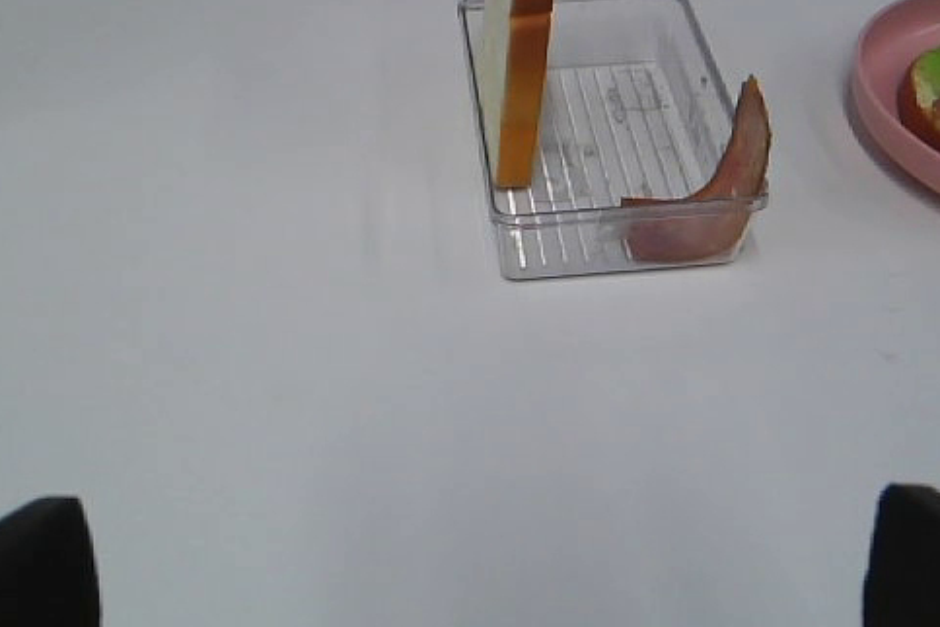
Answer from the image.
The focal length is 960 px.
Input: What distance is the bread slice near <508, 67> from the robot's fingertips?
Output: Estimated at 37.8 centimetres.
